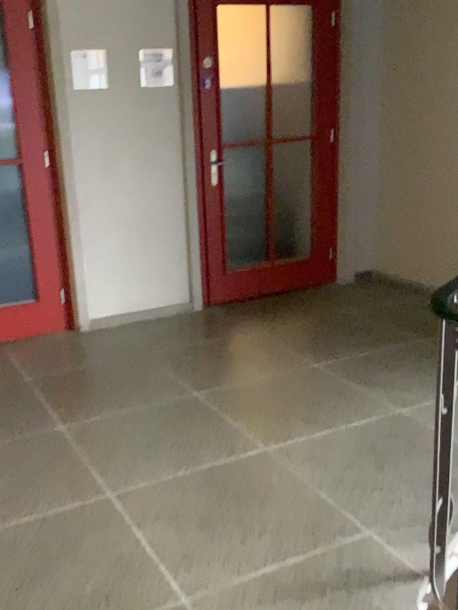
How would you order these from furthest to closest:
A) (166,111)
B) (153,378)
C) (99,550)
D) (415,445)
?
(166,111) → (153,378) → (415,445) → (99,550)

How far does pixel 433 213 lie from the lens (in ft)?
16.0

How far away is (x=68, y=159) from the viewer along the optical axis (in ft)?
14.2

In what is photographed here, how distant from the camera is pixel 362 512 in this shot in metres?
2.54

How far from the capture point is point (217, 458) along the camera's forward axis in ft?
9.63

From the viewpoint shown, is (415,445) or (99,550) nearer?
(99,550)

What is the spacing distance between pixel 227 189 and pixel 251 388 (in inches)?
73.0

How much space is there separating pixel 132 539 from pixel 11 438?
1.02 m

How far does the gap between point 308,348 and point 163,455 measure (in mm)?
1435

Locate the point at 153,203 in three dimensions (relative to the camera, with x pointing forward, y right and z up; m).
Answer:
(4.67, -0.50, 0.67)

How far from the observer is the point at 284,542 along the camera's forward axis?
238cm

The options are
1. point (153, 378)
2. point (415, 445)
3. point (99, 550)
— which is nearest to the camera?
point (99, 550)

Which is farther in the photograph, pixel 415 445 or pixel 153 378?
pixel 153 378

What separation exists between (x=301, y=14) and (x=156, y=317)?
2295mm

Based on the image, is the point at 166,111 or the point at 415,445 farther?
the point at 166,111

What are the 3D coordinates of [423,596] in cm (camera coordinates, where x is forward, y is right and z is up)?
(216, 58, -87)

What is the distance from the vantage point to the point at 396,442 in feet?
10.00

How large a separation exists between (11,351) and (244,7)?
266 cm

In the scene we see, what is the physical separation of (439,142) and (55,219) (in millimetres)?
2544

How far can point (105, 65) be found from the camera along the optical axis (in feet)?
14.1

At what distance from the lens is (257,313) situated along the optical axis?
482 centimetres

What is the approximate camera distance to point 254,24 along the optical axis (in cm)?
475

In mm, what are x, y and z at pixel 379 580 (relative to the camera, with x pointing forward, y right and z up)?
(2193, 455, -837)
